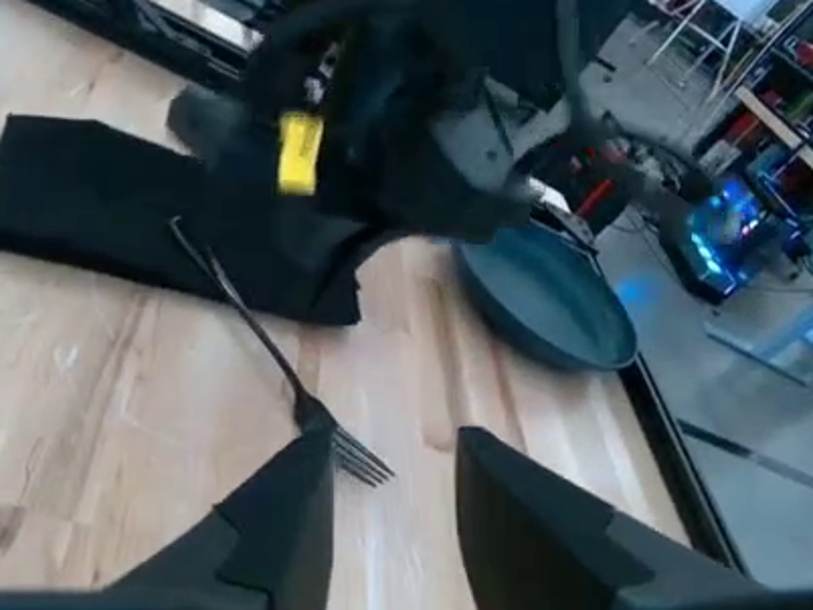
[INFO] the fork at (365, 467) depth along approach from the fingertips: 23 cm.
